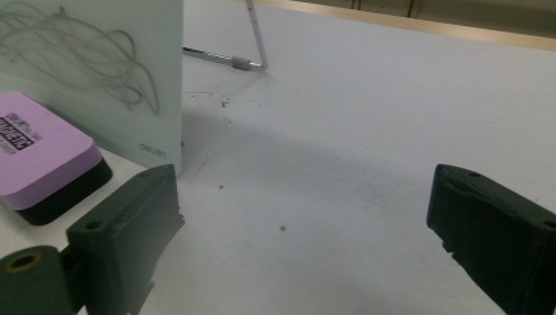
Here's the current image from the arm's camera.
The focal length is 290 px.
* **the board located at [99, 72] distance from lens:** 6.9 inches
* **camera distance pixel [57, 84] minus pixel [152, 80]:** 1.6 inches
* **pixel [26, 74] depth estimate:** 8.3 inches
